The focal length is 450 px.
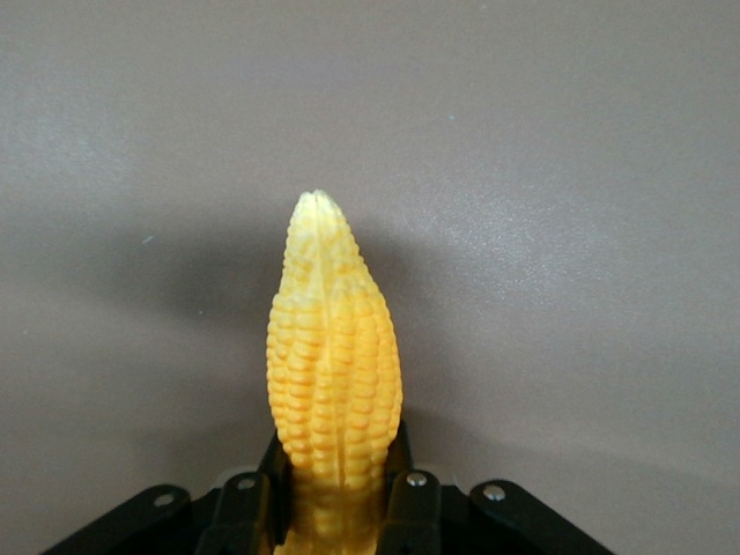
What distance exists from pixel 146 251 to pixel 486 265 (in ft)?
0.407

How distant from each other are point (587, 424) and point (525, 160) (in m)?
0.098

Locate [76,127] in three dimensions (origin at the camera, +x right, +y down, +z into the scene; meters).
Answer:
(-0.108, -0.056, 0.162)

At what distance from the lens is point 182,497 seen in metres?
0.109

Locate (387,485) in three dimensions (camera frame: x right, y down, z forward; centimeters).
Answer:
(0.4, 5.9, 12.9)

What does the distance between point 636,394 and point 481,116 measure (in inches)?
4.49

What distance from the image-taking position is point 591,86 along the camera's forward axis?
15.4cm

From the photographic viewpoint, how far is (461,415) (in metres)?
0.163

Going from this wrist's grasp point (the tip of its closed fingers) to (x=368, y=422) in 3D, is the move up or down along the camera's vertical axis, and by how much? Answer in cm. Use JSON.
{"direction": "up", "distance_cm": 1.9}

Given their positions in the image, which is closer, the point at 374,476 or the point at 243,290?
the point at 374,476

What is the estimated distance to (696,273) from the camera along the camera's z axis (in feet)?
0.512

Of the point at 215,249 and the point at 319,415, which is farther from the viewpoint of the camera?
the point at 215,249

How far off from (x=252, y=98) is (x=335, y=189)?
0.044 meters

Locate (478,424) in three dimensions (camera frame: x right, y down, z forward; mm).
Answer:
(38, 53, 163)

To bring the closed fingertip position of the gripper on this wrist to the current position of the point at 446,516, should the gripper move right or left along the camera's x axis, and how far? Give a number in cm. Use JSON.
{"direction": "right", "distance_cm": 2.9}

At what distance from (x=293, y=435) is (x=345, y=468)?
17 millimetres

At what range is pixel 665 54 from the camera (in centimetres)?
15.2

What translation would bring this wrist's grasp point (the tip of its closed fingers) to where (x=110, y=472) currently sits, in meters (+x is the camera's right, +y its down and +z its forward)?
(-0.090, 0.014, 0.006)

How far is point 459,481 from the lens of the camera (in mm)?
165

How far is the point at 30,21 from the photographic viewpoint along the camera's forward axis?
0.161 meters

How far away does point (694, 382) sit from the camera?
15.9 cm

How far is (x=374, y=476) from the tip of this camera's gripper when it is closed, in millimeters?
38

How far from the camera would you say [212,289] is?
0.164 metres

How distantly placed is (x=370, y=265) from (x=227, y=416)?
7.8 cm

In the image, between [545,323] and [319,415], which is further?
[545,323]
